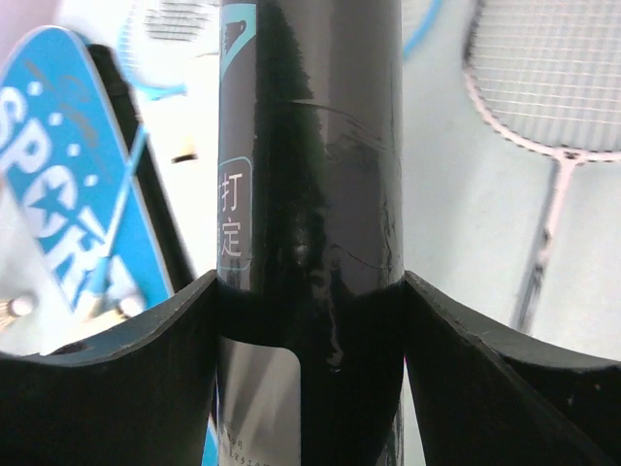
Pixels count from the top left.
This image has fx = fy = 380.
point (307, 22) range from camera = 10.7 centimetres.
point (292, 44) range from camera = 10.7 centimetres.
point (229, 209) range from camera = 11.4 centimetres.
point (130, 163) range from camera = 46.5 centimetres.
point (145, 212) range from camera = 45.1 centimetres.
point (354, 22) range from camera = 10.9 centimetres.
